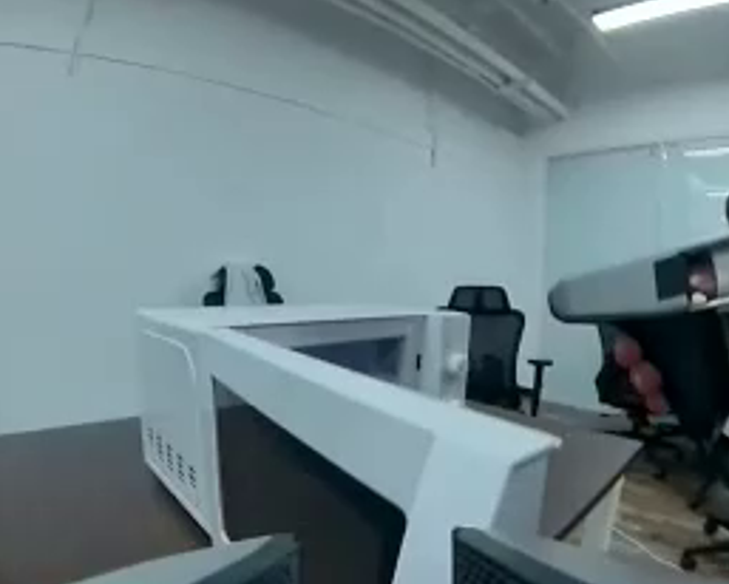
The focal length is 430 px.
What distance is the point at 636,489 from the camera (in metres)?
1.96

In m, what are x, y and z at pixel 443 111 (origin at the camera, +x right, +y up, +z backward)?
(0.640, 1.472, -3.359)

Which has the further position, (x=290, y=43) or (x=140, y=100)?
(x=290, y=43)

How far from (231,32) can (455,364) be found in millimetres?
2382

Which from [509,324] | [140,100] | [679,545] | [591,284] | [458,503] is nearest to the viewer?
[458,503]

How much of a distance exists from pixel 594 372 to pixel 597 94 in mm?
2532

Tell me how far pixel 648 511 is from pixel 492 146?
319.4 centimetres

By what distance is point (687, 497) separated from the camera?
1.80 metres

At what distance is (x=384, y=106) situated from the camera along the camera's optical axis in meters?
2.94

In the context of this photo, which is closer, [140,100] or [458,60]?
[140,100]

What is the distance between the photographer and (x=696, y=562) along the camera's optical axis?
4.077 feet

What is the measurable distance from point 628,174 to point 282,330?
3.86m

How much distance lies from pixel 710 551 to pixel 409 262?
8.078ft

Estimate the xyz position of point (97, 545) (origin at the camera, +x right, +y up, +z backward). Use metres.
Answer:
(-0.325, -0.302, -0.416)

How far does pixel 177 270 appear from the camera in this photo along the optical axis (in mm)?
2039

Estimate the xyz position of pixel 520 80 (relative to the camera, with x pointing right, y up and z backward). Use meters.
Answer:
(1.194, 1.650, -3.076)

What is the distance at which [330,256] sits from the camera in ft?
8.71

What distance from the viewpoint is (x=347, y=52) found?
272.7 cm

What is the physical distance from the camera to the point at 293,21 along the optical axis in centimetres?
245.6

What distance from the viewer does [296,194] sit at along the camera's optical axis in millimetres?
2489

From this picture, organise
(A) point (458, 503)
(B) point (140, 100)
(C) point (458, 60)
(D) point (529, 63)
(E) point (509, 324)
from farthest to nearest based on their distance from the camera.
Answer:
(D) point (529, 63), (C) point (458, 60), (E) point (509, 324), (B) point (140, 100), (A) point (458, 503)

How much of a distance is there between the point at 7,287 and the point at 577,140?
4306mm

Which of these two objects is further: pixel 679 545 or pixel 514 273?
pixel 514 273
